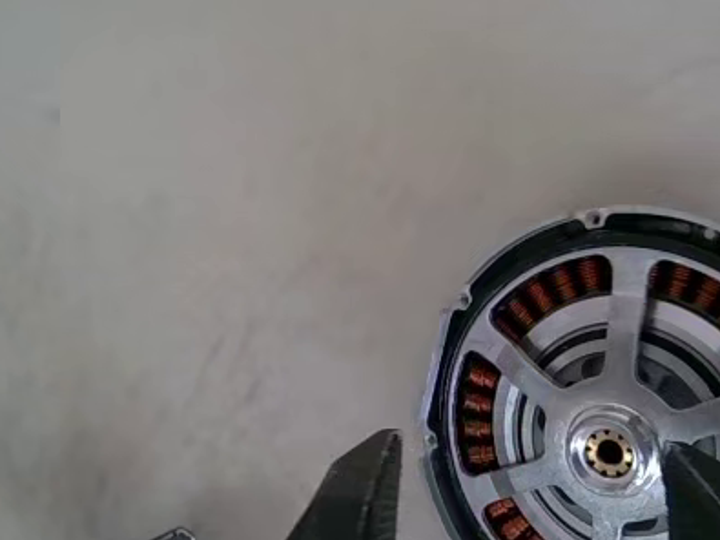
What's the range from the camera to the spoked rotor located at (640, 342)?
about 13.2 cm
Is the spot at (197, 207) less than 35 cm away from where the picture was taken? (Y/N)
Y
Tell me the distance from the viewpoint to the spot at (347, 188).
about 20.6 cm
